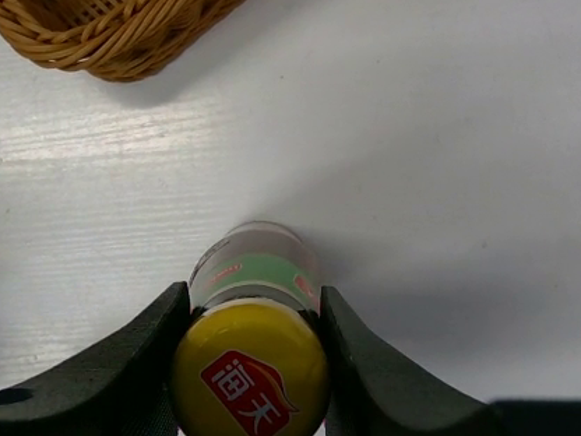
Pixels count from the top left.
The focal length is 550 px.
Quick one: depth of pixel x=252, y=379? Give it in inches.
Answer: 4.2 in.
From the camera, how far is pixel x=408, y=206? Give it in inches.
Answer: 11.7 in.
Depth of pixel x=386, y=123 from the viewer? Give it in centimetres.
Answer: 29.5 cm.
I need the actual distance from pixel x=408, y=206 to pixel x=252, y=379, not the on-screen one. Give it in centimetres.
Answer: 20.6 cm.
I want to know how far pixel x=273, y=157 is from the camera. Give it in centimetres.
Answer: 29.6 cm.
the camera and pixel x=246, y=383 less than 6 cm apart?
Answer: No.
